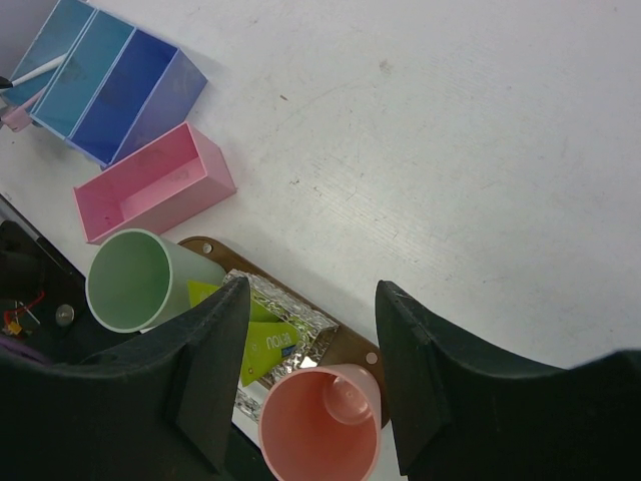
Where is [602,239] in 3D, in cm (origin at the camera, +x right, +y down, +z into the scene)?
(27.8, 0.1, 38.1)

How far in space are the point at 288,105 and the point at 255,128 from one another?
0.05 m

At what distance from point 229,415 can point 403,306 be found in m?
0.06

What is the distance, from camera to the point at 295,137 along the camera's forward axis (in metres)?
0.48

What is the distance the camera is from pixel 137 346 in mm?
83

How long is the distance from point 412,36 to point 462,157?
163 mm

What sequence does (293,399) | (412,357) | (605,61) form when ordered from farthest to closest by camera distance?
(605,61)
(293,399)
(412,357)

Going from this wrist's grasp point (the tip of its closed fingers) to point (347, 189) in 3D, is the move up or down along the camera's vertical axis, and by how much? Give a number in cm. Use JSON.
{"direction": "up", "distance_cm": 7.6}

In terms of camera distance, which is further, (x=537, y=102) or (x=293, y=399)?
(x=537, y=102)

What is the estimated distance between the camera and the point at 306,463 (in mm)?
296

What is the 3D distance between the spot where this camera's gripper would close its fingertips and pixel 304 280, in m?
0.30

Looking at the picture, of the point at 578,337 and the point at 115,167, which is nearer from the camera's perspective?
the point at 578,337

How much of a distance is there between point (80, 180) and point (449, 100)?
0.51 metres

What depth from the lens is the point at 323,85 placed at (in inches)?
19.12

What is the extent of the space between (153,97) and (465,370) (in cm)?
49.6

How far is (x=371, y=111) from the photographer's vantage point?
464 mm

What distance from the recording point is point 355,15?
490 millimetres

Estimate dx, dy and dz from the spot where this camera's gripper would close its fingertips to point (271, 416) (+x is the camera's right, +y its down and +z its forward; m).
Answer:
(-0.031, 0.112, 0.141)

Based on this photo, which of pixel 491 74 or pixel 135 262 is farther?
pixel 491 74

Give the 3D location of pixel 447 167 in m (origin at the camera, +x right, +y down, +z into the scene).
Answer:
(0.141, -0.078, 0.431)

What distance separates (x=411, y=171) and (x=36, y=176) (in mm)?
545

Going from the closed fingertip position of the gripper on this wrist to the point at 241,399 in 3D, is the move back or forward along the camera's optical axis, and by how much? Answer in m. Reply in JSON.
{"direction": "forward", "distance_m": 0.193}

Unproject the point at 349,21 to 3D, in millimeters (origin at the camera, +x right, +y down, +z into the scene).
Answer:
(38, -273, 491)

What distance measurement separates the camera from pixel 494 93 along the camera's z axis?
0.43 metres

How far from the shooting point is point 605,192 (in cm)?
38.7

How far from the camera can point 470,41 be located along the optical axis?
1.467 feet

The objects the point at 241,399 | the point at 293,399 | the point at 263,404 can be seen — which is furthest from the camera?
the point at 241,399
